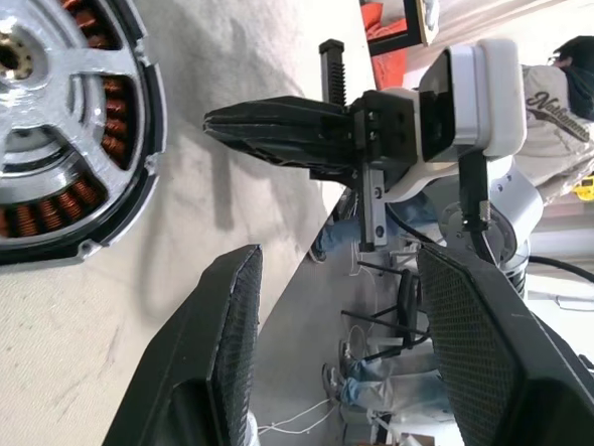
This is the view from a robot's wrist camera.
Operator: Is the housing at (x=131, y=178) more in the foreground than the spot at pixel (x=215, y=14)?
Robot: Yep.
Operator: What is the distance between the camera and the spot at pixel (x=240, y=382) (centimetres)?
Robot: 7.7 cm.
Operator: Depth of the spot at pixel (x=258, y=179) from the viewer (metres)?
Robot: 0.265 m.
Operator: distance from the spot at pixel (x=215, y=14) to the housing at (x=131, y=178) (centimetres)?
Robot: 14.4 cm.
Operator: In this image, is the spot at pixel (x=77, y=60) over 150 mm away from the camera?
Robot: Nope.
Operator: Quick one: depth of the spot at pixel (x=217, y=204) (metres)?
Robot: 0.218 m.
